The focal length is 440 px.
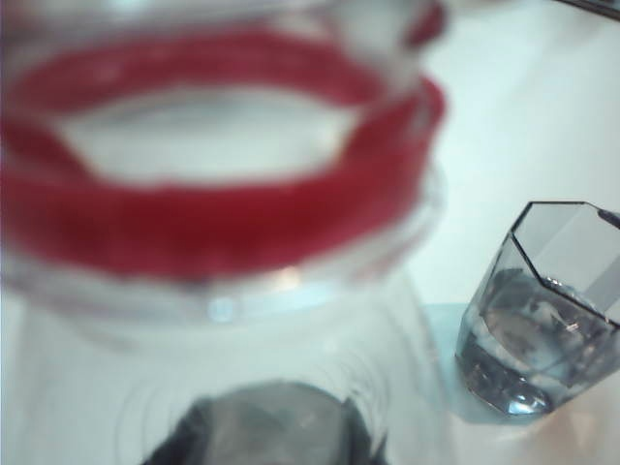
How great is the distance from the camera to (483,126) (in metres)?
0.493

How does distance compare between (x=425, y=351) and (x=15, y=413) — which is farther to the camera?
(x=425, y=351)

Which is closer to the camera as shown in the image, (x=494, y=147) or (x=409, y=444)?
(x=409, y=444)

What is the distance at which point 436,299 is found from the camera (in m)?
0.304

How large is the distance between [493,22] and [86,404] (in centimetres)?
82.2

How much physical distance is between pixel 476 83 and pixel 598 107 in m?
0.158

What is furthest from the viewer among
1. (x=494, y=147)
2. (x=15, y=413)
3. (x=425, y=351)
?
(x=494, y=147)

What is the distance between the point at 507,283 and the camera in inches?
8.04

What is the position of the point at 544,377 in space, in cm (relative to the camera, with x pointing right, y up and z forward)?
(11.2, -7.1, 21.9)

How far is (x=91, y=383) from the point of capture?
0.235 m

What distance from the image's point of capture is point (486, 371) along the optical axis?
240 millimetres

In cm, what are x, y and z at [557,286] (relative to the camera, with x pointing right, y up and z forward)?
(13.9, -3.1, 25.8)

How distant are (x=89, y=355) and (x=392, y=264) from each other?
20.3 centimetres

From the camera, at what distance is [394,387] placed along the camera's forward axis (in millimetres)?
249

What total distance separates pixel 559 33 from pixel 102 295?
33.02 inches

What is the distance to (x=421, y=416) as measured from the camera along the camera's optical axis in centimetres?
24.2

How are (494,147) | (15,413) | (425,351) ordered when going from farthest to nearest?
1. (494,147)
2. (425,351)
3. (15,413)

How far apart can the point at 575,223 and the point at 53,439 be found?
28.3 cm

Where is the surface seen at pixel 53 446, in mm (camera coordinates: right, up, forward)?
(-126, -101, 210)

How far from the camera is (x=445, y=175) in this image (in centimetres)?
41.5

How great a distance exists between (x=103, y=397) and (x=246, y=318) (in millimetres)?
88

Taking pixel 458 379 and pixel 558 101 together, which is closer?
pixel 458 379

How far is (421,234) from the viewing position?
0.350 m
